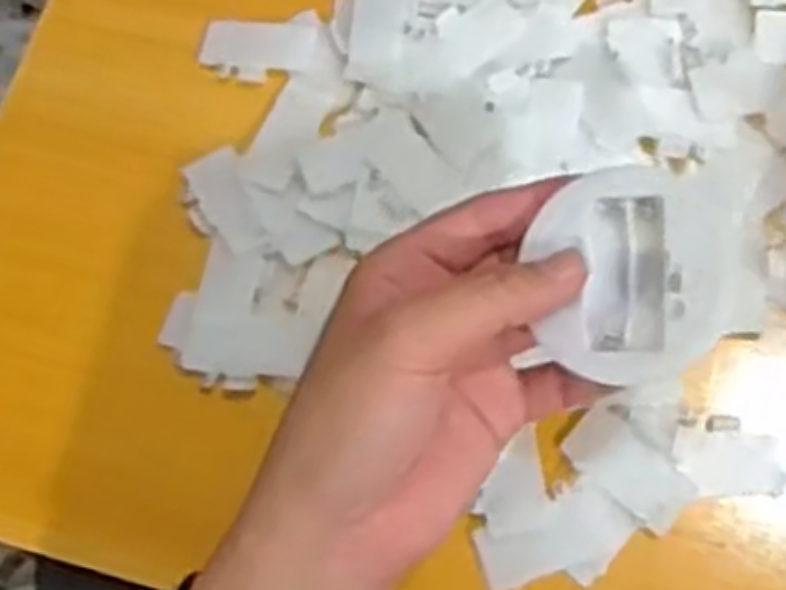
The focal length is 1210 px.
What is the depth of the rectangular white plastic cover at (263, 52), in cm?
51.4
